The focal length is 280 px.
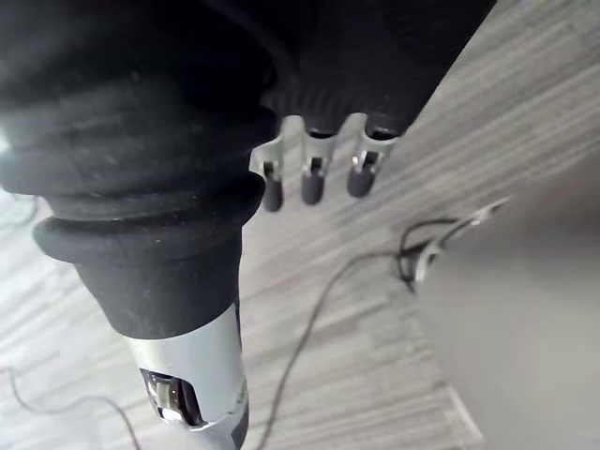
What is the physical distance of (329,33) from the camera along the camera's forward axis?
62 mm

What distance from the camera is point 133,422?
2.411 ft

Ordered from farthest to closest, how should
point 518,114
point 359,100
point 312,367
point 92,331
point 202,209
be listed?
point 92,331
point 312,367
point 518,114
point 359,100
point 202,209

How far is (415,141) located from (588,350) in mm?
470

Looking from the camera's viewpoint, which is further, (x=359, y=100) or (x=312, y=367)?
(x=312, y=367)

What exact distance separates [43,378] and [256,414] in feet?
2.42

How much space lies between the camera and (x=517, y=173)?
466mm

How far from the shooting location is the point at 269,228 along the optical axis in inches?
24.15

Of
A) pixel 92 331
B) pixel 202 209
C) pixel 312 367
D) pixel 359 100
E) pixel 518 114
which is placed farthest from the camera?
pixel 92 331

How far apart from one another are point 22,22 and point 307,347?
23.32 inches

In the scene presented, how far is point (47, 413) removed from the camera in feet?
2.80

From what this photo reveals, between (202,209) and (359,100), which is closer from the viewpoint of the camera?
(202,209)

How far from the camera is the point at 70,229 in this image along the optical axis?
0.06 meters

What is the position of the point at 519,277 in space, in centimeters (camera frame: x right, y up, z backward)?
(11.7, -2.1, -14.6)

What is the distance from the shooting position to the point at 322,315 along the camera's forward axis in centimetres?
57.1

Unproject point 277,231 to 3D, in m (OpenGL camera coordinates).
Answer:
(-0.036, 0.013, -0.607)

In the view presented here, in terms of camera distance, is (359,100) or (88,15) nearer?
(88,15)

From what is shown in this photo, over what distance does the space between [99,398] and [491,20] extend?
4.082ft

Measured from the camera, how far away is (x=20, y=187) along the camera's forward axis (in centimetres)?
8.9

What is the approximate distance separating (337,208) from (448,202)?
19.5cm

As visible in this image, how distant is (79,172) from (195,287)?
41mm

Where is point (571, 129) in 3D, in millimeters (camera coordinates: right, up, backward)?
(441, 171, -442)

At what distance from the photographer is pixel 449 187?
49.9 cm
